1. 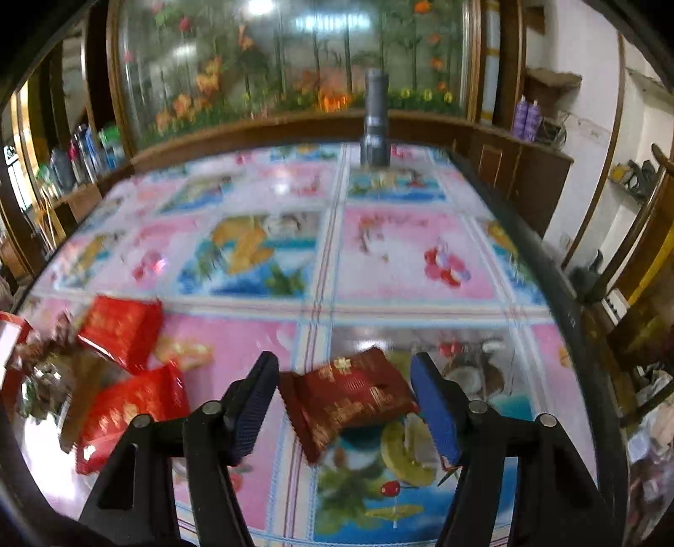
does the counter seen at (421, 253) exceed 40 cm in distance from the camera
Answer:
no
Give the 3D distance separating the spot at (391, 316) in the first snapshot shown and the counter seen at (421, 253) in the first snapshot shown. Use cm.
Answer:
7.4 cm
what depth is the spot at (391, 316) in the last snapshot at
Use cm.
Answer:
16.6 cm
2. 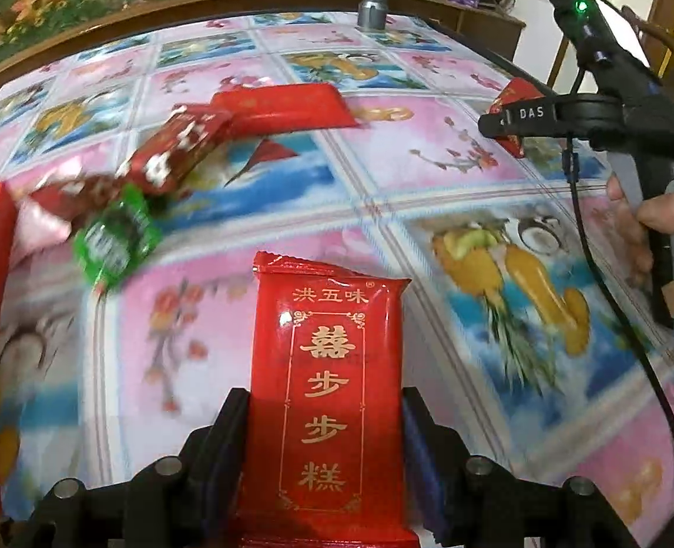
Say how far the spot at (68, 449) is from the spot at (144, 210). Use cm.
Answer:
11.4 cm
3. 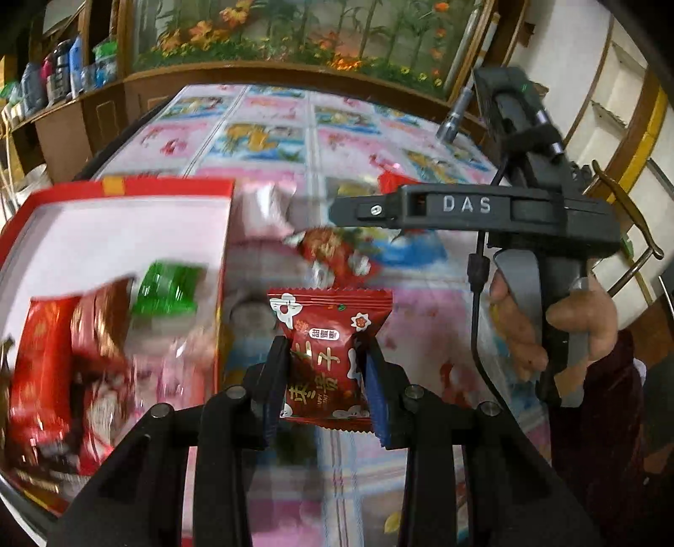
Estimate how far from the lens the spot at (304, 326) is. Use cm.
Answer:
11.2 cm
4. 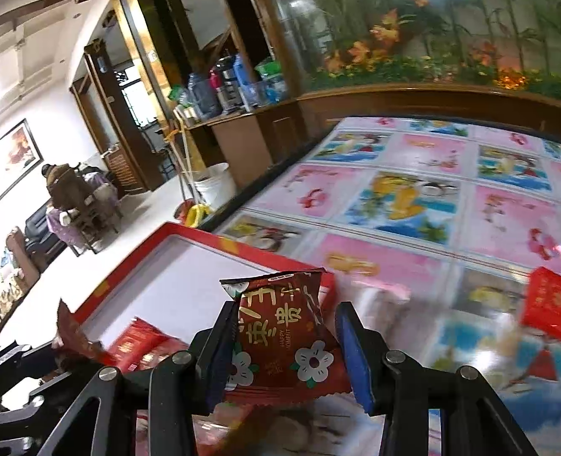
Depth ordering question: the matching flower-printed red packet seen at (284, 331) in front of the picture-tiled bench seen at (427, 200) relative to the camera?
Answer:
yes
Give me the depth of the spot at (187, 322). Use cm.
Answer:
21.9 cm
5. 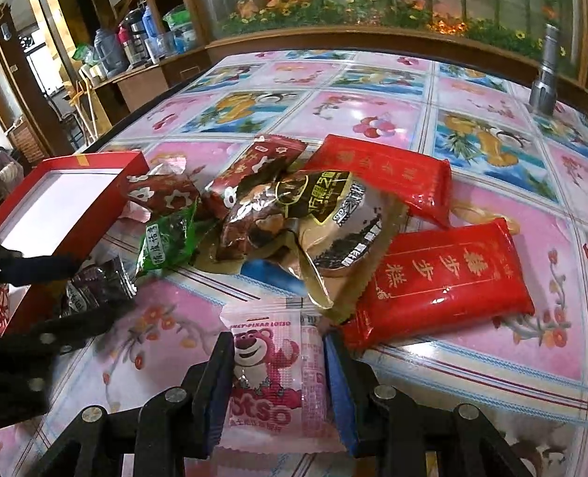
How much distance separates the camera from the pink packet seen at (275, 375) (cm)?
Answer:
9.4 cm
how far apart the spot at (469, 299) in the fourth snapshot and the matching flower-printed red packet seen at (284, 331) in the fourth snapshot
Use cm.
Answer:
15.4 cm
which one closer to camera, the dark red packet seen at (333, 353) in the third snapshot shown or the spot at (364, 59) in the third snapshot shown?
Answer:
the dark red packet seen at (333, 353) in the third snapshot shown
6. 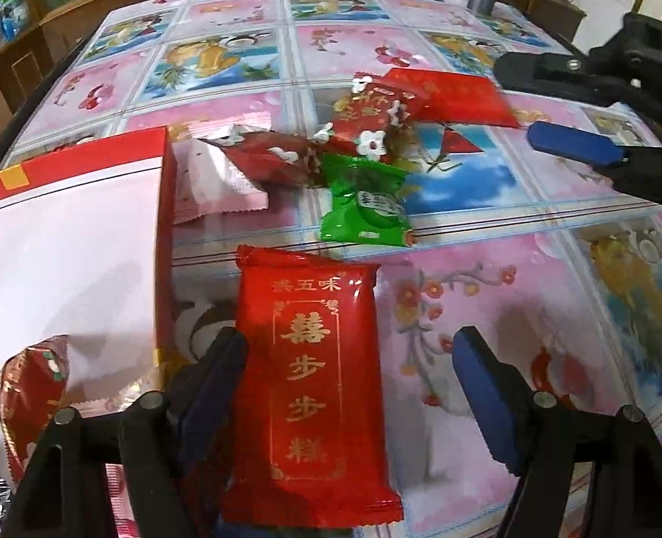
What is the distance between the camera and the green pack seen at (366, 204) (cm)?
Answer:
14.6 cm
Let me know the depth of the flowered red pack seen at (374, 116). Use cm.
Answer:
17.4 cm
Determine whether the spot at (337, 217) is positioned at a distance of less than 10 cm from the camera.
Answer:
no
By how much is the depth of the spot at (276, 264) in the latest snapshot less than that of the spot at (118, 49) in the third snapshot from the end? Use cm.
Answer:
239.1 cm
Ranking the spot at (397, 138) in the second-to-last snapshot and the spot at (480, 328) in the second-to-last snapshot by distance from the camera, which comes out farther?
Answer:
the spot at (397, 138) in the second-to-last snapshot
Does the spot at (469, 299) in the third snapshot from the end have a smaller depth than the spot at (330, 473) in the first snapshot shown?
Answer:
no
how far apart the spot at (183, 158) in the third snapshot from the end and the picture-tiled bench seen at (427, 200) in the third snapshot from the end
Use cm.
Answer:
199.8 cm
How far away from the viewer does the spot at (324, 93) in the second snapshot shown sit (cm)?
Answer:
24.5 cm
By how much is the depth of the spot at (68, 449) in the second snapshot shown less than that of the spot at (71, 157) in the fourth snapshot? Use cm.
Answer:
311.7 cm
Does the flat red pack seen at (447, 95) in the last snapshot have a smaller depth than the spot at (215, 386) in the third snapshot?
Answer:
no
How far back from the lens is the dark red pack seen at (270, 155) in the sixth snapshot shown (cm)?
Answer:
14.4 cm
